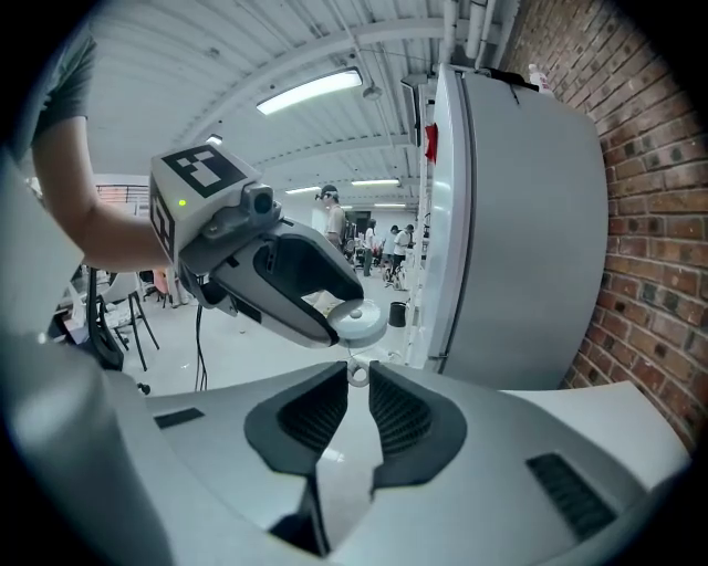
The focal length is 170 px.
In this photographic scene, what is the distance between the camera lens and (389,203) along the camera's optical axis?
4.424 metres

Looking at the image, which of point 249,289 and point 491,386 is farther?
point 491,386

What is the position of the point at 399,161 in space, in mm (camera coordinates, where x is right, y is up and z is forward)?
(935, 2623, 3147)

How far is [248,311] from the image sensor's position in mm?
107

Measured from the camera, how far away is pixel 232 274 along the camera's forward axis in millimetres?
100

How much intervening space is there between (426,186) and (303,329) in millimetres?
956

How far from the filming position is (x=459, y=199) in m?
0.316

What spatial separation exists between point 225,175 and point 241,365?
159.2cm

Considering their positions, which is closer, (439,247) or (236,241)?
(236,241)

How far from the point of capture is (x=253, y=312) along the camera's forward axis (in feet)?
0.341

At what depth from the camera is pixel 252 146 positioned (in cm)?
252.4

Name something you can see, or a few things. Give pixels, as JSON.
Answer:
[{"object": "pull ring", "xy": [360, 373]}]

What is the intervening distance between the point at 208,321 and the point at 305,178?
405.9 centimetres

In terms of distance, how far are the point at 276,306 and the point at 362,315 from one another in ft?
0.213

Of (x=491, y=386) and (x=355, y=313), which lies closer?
(x=355, y=313)

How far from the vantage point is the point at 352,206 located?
187.92 inches

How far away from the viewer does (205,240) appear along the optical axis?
93 millimetres

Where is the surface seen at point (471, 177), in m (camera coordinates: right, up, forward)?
(0.262, 0.238, 0.301)
